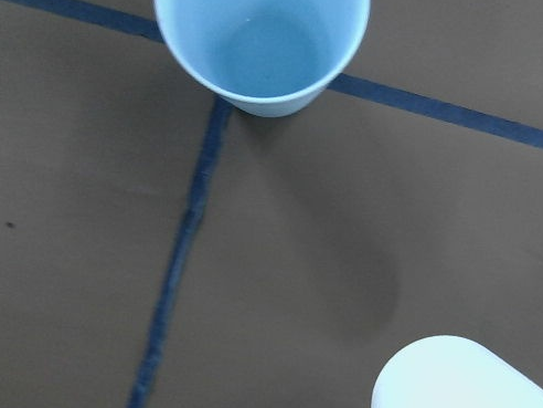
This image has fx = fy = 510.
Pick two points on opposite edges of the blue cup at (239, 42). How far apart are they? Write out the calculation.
Actual size ≈ 6.9 cm
Opposite edges: (166, 42), (360, 42)
Size in the image = 360 - 166 = 194 px
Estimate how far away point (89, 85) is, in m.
0.256
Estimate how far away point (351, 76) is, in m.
0.270
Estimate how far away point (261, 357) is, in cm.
26.9
